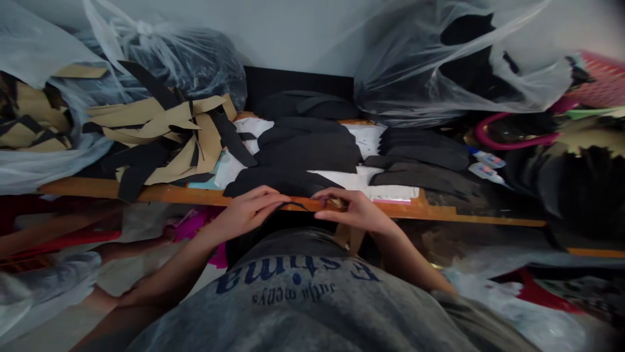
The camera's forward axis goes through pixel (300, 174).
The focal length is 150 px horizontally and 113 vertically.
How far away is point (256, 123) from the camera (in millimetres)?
435

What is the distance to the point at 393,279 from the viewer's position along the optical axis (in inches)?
7.68

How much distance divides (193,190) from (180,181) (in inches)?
1.59

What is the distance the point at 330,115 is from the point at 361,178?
257 mm

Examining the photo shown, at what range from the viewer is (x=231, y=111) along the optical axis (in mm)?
403

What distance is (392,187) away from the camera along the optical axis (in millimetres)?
391

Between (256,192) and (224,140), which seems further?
(224,140)

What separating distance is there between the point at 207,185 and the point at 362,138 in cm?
43.9

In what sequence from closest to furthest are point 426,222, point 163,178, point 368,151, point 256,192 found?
1. point 256,192
2. point 163,178
3. point 368,151
4. point 426,222

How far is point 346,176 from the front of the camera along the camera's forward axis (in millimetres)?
394

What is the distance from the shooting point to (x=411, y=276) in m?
0.246

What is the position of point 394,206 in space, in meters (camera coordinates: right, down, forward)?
(0.228, 0.103, 0.375)

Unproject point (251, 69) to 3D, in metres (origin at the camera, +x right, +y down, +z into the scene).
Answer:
(-0.182, -0.518, 0.568)

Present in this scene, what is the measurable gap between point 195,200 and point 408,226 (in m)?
1.180

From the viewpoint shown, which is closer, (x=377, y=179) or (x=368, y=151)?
(x=377, y=179)

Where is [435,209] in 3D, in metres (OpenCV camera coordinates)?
(0.338, 0.116, 0.386)

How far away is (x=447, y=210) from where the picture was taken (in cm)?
38.7

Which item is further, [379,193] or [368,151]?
[368,151]

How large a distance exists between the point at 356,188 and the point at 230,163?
327mm

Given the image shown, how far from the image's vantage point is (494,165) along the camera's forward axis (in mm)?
432

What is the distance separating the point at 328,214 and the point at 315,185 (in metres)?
0.157

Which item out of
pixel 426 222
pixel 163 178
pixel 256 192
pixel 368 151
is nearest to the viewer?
pixel 256 192

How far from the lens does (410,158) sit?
1.321 ft
